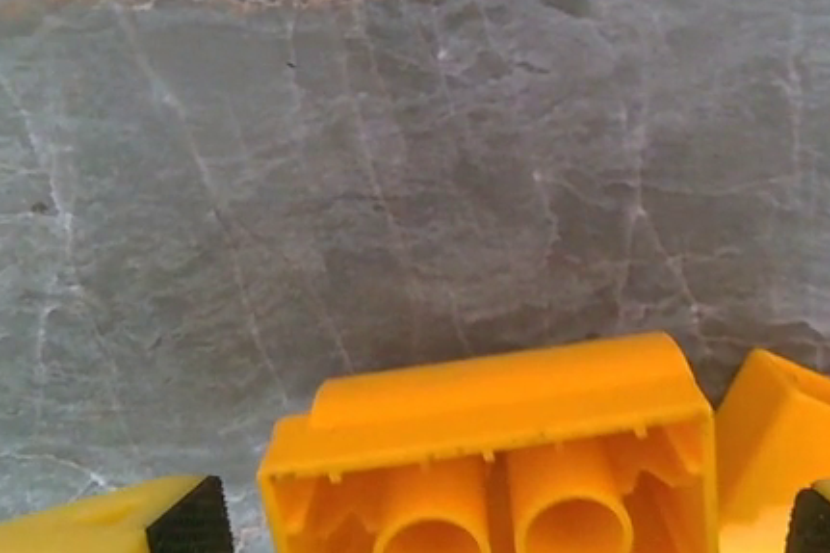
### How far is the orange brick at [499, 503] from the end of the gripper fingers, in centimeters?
About 0.5cm.

